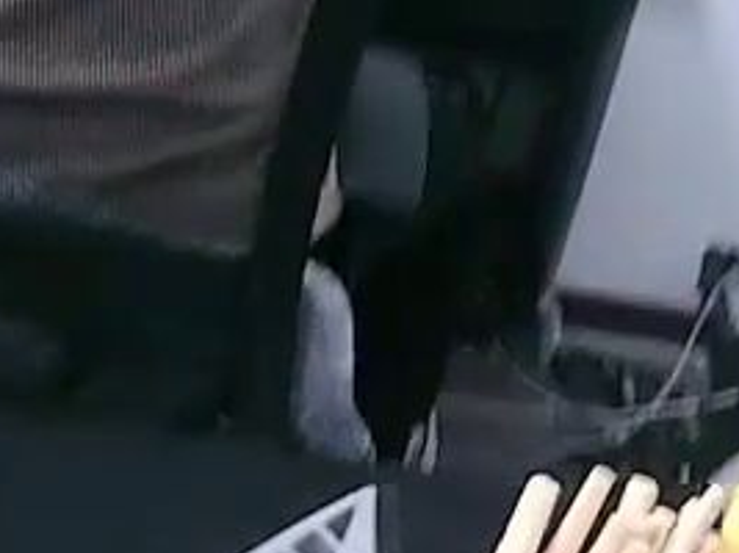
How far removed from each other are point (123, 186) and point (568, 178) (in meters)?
0.779

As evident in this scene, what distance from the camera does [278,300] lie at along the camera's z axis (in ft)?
2.769

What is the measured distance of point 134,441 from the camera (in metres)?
0.516

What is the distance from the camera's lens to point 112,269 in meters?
0.828

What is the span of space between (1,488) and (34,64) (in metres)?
0.345

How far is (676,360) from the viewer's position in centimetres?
170.4

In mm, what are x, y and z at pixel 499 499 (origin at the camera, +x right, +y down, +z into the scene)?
(54, 93, 521)

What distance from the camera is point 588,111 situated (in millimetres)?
1432

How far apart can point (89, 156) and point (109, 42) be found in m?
0.077

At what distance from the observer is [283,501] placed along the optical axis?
500 mm

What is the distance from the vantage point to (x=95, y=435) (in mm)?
516

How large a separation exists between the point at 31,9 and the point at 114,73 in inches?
2.22

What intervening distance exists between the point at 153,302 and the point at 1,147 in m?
0.136

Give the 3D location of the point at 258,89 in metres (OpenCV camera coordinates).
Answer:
(-0.066, -0.113, 0.768)

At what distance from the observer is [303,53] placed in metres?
0.755

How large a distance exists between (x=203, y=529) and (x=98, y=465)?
2.07 inches

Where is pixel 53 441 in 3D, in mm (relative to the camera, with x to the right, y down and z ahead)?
(-124, 65, 509)

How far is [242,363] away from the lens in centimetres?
87.0

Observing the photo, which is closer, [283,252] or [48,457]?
[48,457]
